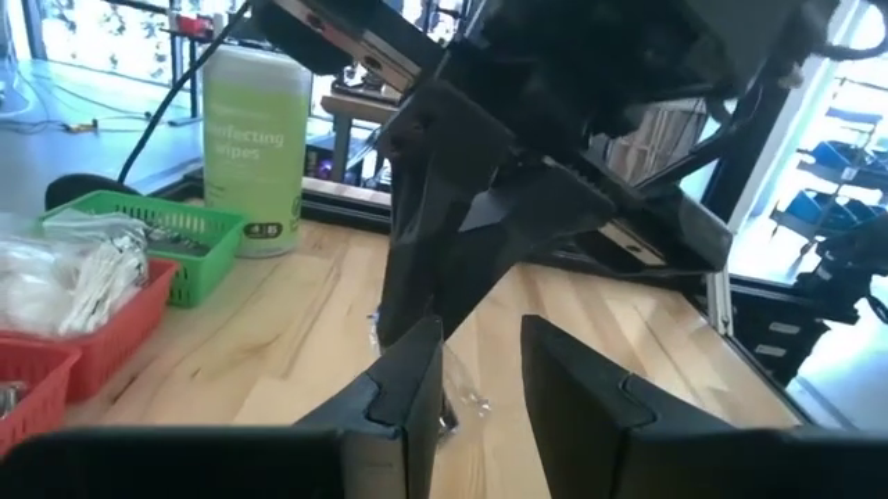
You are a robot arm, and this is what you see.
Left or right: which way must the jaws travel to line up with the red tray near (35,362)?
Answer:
left
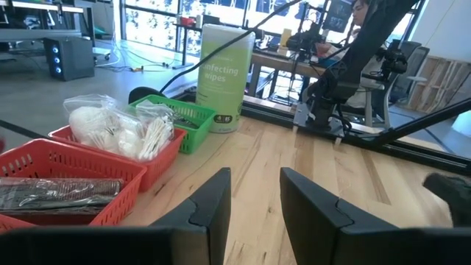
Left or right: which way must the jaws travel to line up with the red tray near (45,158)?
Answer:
left
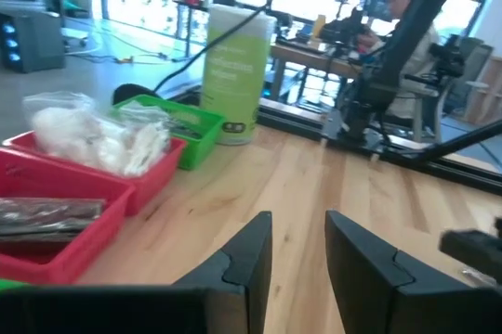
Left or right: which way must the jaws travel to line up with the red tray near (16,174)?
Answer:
left
